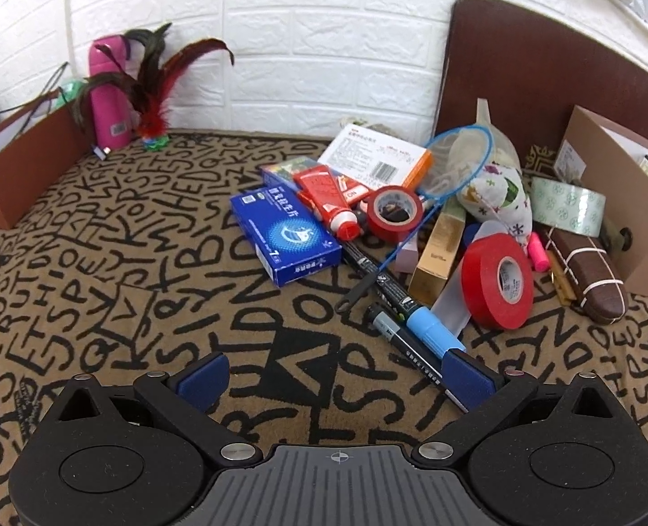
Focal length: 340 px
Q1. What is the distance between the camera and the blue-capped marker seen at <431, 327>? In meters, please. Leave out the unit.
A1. 0.208

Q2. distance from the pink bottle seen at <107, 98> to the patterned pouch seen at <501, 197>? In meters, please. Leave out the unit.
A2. 0.564

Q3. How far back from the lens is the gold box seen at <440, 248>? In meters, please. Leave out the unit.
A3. 0.252

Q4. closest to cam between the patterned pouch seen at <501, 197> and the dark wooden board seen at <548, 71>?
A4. patterned pouch

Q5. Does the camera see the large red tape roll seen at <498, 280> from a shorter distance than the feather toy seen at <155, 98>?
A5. yep

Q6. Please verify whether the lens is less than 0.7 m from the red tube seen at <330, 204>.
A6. yep

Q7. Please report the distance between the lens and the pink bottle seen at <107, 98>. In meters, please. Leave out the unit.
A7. 0.411

